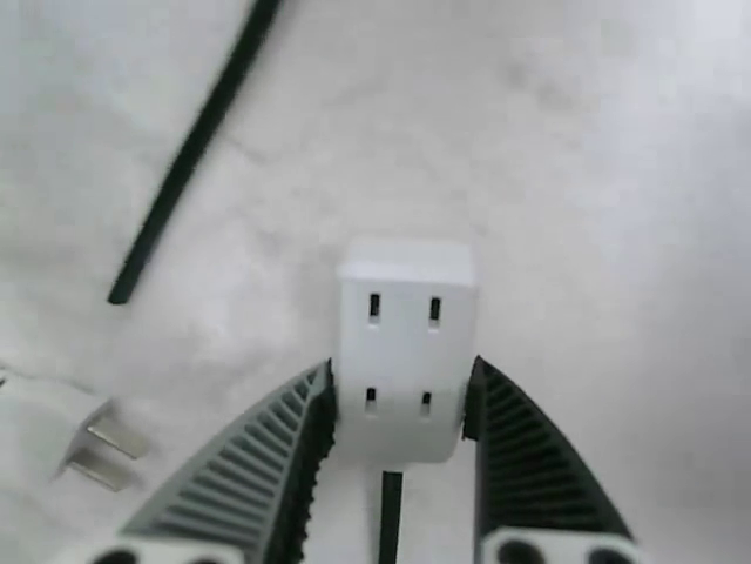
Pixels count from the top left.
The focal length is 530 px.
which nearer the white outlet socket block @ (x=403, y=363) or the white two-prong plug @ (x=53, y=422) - the white outlet socket block
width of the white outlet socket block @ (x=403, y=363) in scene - 1 inch
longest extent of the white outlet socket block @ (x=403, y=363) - 2 inches
